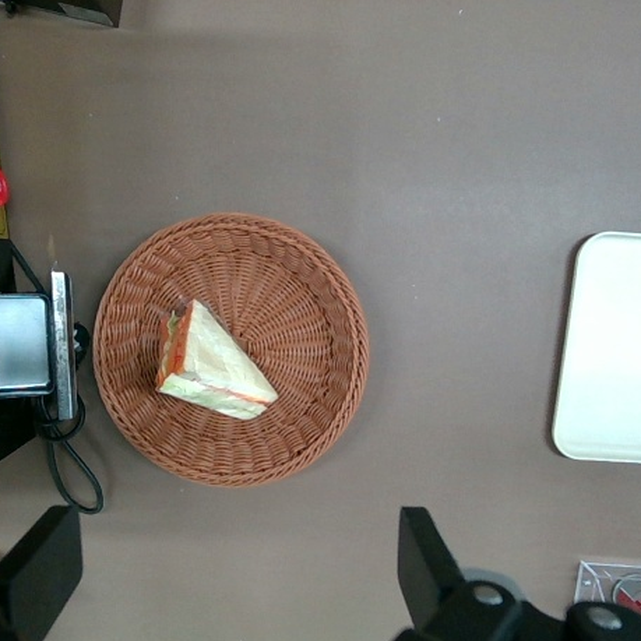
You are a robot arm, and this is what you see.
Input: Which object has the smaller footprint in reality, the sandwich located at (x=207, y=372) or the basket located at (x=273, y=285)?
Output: the sandwich
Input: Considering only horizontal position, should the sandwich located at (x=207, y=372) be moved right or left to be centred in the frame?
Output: right
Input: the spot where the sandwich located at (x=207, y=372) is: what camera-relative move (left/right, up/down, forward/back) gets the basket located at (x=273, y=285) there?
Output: 6.0 cm left, then 9.1 cm down, then 8.6 cm back
